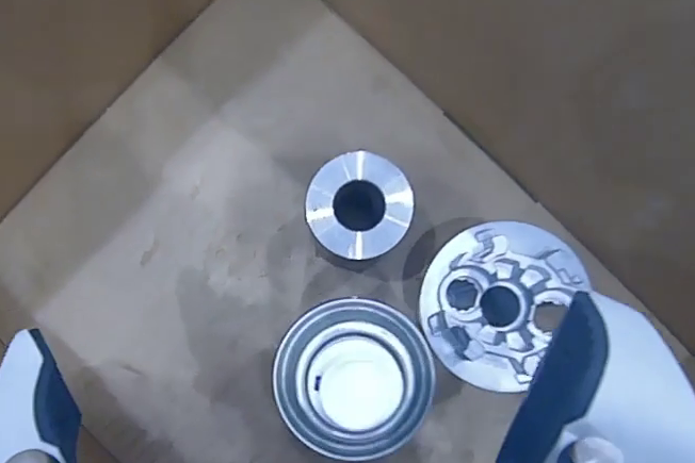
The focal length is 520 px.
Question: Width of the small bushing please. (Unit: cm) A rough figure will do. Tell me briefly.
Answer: roughly 4 cm

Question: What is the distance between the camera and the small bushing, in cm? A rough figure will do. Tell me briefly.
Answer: About 19 cm from the camera.

